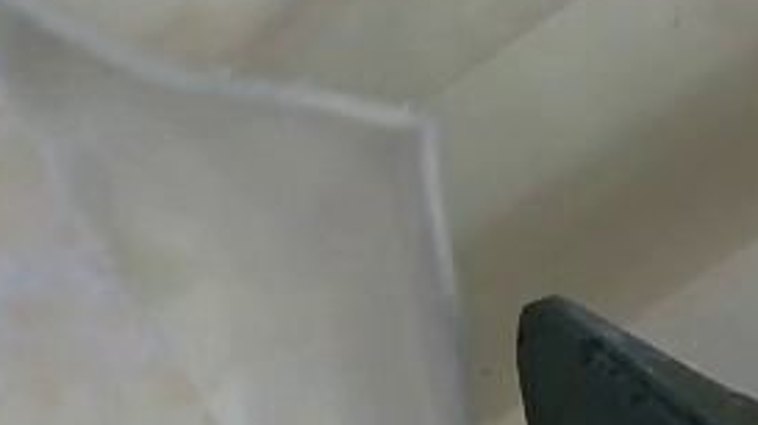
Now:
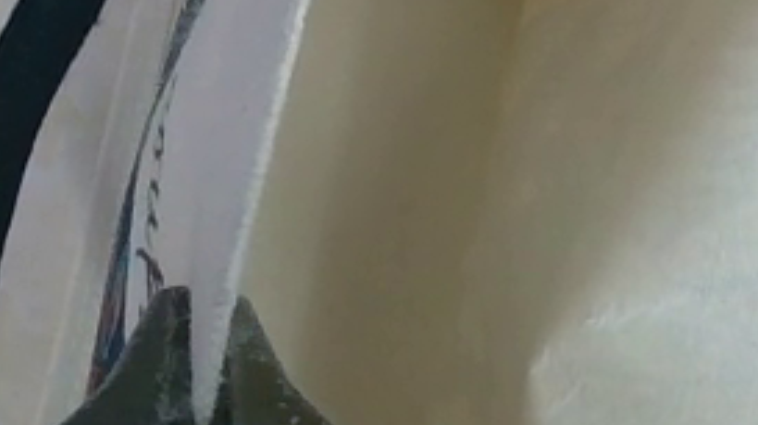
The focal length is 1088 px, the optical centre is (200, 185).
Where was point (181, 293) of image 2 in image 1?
moved
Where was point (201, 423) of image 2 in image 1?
on the gripper
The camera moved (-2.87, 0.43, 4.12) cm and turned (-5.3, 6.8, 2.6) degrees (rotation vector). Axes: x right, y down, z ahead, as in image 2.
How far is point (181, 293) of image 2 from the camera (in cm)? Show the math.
Match in image 1: it moved, so can't triangulate
Depth ≈ 13.6 cm
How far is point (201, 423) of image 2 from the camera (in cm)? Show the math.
Match in image 1: it moves with the camera, so can't triangulate
Depth ≈ 10.1 cm
